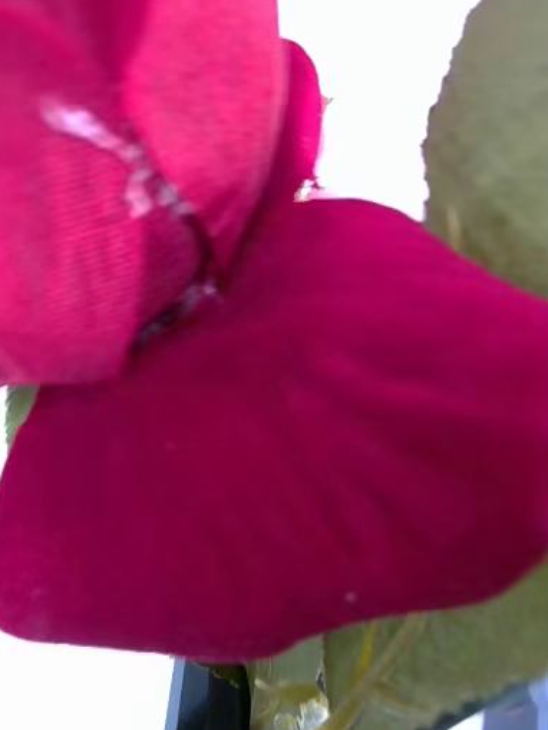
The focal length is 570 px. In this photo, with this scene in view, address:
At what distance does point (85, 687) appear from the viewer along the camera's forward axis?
26.3 cm

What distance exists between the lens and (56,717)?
0.256m

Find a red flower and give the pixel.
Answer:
[260,420]

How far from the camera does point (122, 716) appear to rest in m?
0.275

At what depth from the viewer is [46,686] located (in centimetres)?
25.2

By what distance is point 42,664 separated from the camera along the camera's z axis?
9.88 inches

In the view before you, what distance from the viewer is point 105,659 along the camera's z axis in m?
0.267

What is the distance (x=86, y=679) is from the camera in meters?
0.263
